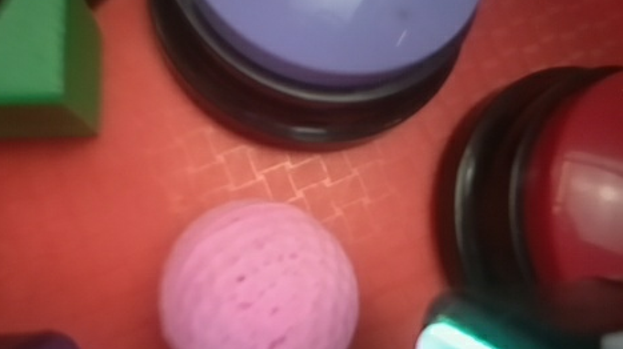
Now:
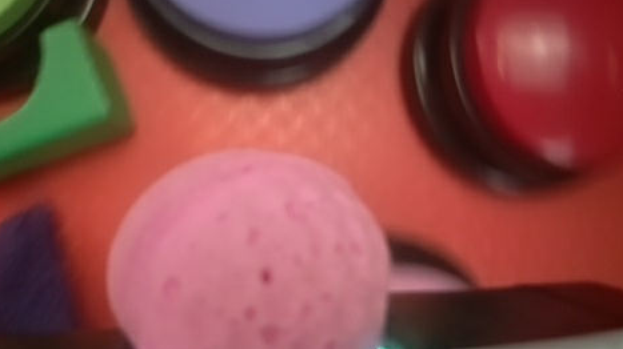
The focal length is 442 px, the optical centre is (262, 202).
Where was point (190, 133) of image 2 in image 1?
[164, 162]
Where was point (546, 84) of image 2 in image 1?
[612, 242]
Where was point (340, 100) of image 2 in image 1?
[357, 183]
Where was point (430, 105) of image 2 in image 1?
[463, 223]
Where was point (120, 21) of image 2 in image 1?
[129, 6]
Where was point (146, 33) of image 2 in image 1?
[154, 29]
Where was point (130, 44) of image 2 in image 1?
[130, 35]
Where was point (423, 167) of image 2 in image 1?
[431, 294]
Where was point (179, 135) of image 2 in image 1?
[150, 159]
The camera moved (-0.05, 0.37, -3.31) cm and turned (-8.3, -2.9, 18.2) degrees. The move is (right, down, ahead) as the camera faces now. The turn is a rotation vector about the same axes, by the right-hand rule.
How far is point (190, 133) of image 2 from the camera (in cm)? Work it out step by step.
Match in image 1: (164, 162)
Lens distortion: small
Without the rotation = (164, 162) rotated by (8.3, 2.9, -18.2) degrees = (168, 128)
Shift in x = 168 - 190 = -22 px
Pixels from centre = 168 - 262 = -94 px
Depth = (focal length * move right - pixels from centre * move ahead) / shift = (442 * (-0.05) - (-94) * (-3.31)) / (-22) = (-22.1 - 311.14) / (-22) = -333.24 / (-22) = 15.1 cm
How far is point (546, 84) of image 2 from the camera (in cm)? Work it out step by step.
Match in image 1: (612, 242)
Lens distortion: too large to triangulate
Estimated depth ≈ 12.4 cm
